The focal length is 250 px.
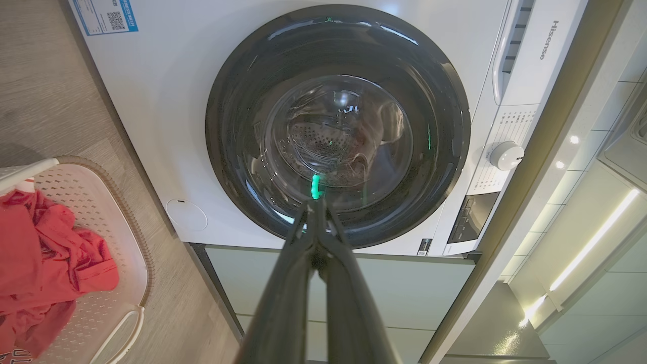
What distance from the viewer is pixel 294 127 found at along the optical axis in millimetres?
491

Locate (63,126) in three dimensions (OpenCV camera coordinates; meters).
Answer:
(-0.459, -0.085, 0.420)

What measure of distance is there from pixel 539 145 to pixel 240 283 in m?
0.888

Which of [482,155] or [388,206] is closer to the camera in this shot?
[482,155]

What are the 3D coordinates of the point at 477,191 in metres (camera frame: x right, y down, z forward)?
(0.321, 0.035, 0.508)

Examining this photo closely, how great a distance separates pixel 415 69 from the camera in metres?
0.365

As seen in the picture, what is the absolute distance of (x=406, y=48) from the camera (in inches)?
13.63

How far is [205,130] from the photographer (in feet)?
1.493

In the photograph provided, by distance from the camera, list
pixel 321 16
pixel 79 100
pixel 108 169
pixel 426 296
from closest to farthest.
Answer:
pixel 321 16, pixel 79 100, pixel 108 169, pixel 426 296

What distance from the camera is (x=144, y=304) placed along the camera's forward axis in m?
0.428

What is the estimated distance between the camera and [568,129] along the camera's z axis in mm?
386

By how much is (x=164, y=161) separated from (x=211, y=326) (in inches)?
29.69

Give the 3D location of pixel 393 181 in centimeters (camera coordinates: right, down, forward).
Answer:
(14.7, 1.5, 51.7)

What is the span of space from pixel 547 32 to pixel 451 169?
0.241 metres

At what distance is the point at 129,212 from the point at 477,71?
59.4 centimetres

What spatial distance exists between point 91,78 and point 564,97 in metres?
0.853

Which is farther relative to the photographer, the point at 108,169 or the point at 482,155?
the point at 108,169

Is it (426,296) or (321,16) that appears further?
(426,296)

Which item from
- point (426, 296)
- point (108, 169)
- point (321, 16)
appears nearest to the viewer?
point (321, 16)

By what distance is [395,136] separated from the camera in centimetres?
47.0

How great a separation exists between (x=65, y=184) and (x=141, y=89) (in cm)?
21.3

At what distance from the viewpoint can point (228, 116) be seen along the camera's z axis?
437 millimetres

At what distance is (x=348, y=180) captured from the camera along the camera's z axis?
1.784ft
